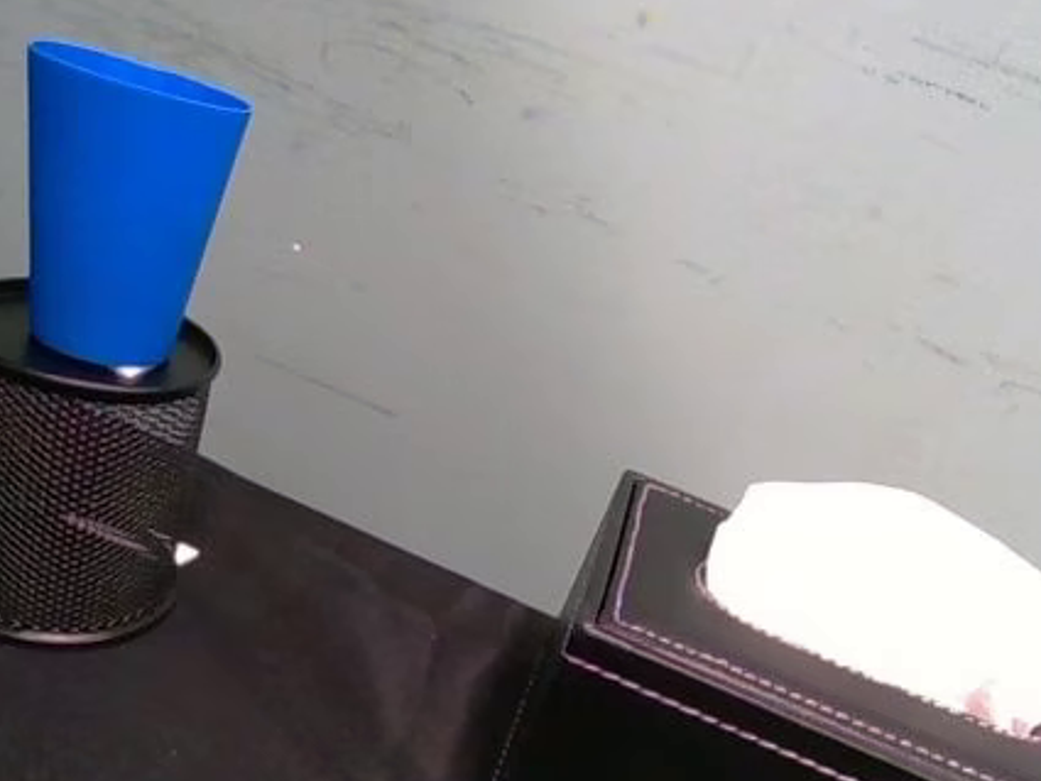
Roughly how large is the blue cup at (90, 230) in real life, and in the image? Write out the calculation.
True span ≈ 9.3 cm
Edge pixels: (52, 348), (146, 64)
Span in pixels = √((146 − 52)² + (348 − 64)²) = 299 px
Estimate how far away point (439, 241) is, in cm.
65.5
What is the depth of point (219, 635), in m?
0.35
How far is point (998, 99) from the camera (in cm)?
51.9
